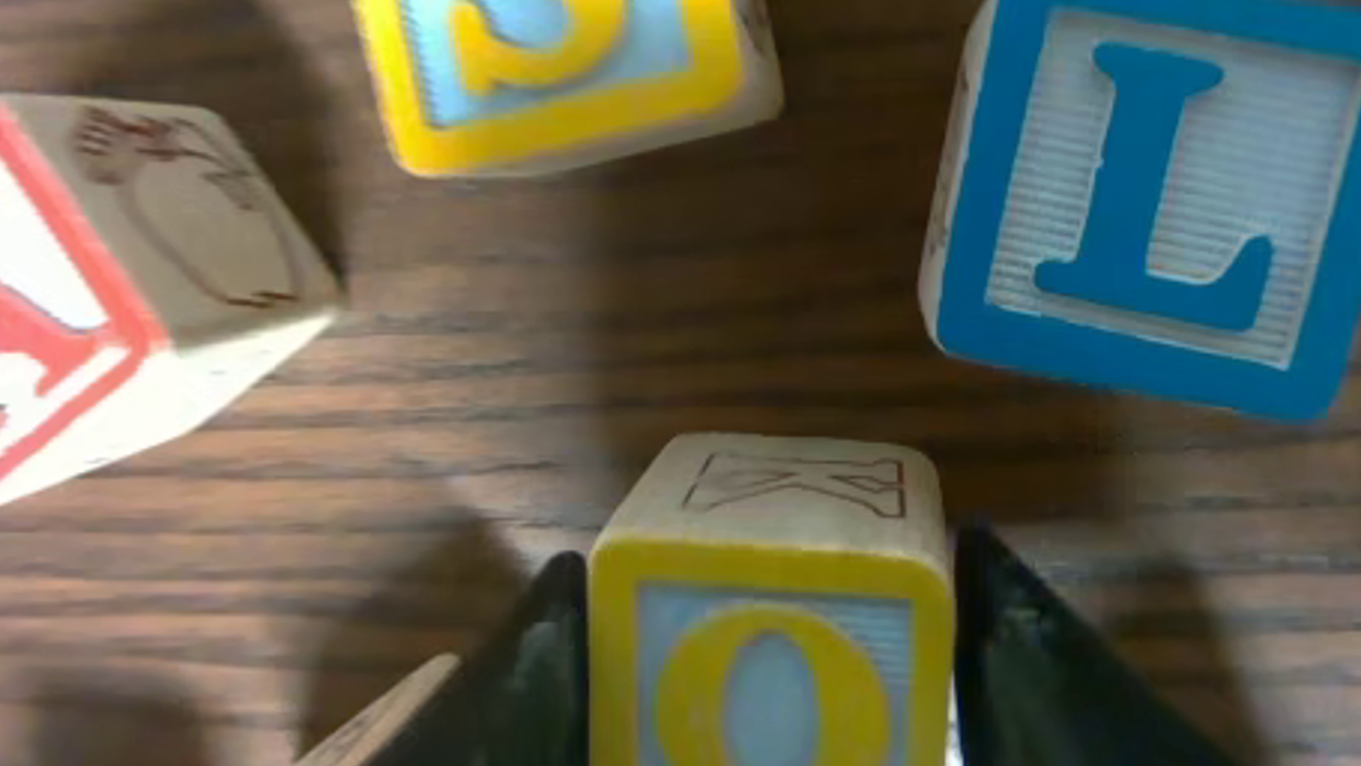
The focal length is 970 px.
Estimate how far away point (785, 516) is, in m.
0.084
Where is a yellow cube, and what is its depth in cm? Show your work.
Position in the image: (770, 599)
Edge pixels: (590, 623), (952, 623)
Apparent size = 952 - 590 = 362 px
Real size ≈ 2.9 cm
Distance = focal length * real size / apparent size = 970 * 2.9 / 362 = 7.8 cm
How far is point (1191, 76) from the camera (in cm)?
7.0
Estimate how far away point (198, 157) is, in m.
0.104
